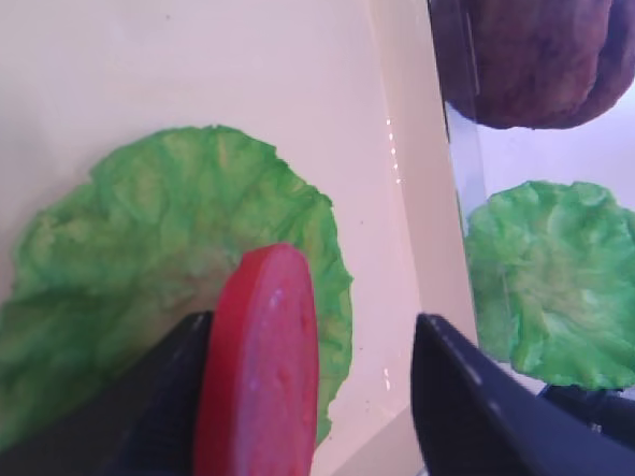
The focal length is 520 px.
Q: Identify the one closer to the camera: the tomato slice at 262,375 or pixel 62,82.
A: The tomato slice at 262,375
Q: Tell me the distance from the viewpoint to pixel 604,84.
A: 22.4cm
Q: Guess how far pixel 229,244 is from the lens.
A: 15.6cm
